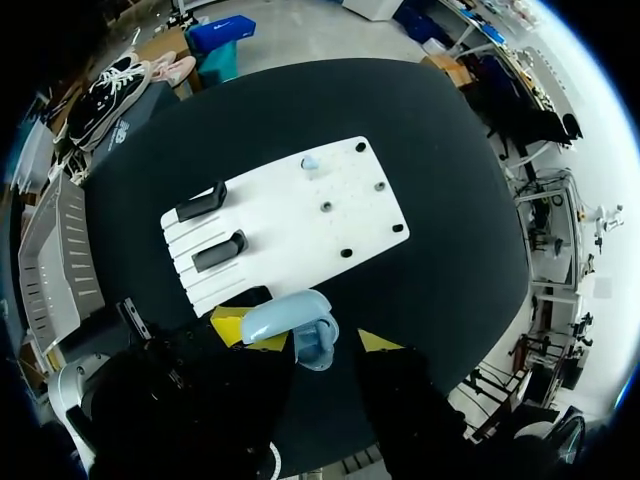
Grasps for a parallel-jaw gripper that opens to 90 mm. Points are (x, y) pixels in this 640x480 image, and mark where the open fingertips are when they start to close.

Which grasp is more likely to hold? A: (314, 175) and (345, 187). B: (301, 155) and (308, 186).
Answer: B

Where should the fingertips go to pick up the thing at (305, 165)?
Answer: [[292, 165], [323, 175]]

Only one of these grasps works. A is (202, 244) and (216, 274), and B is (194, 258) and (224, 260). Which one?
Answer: A

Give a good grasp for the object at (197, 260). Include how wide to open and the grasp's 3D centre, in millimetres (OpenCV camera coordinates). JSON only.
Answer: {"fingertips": [[216, 235], [231, 269]], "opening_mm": 43, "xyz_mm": [-113, 2, 219]}

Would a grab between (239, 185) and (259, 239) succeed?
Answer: No

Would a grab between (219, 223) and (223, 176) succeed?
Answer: Yes

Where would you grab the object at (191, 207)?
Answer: [[201, 190], [211, 222]]

